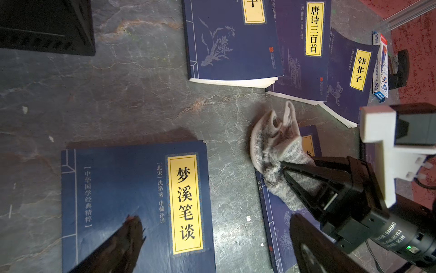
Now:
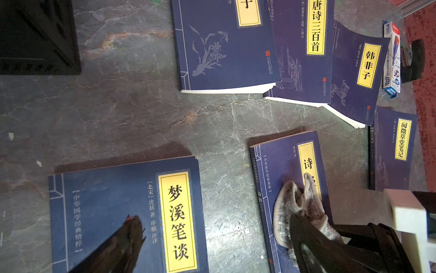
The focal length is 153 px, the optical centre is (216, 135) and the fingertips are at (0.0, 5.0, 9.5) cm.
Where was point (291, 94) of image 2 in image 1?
[291, 90]
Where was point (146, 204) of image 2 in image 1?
[155, 185]
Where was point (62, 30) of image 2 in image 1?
[82, 11]
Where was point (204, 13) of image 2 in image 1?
[212, 8]
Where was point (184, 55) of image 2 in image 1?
[194, 45]
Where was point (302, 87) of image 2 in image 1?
[301, 85]
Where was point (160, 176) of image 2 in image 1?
[170, 158]
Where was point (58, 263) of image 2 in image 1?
[68, 237]
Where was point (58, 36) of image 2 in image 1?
[80, 15]
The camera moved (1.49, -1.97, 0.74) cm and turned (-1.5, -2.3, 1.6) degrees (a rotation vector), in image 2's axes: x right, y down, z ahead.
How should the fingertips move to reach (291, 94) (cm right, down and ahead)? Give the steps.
Match in image 1: (291, 90)
Lens distortion: small, but non-square pixels can throw off triangulation
Depth ≈ 25.0 cm
Right of the camera ≈ 12.3 cm
Down from the camera ≈ -6.3 cm
Offset = (right, down, depth) − fingertips = (12.3, -6.3, 25.0) − (0.0, 5.0, 9.5) = (12.3, -11.3, 15.5) cm
Is that point where the fingertips would close? no
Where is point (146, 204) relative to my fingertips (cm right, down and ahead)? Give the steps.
Match in image 1: (155, 185)
Lens distortion: small
With the camera's turn undone = (155, 185) rotated by (1.5, 2.3, -1.6) degrees = (164, 181)
Parallax in y = 181 − 204 = -23 px
Pixels from centre = 181 − 135 = 46 px
Depth = (focal length × move down − pixels from centre × move ahead) / parallax = (153 × (-1.97) − 46 × 0.74) / (-23) = (-301.41 − 34.04) / (-23) = -335.45 / (-23) = 14.6 cm
Right of the camera ≈ -6.7 cm
Down from the camera ≈ 6.2 cm
Offset = (right, down, depth) − fingertips = (-6.7, 6.2, 14.6) − (0.0, 5.0, 9.5) = (-6.7, 1.2, 5.1) cm
Is that point where the fingertips would close? no
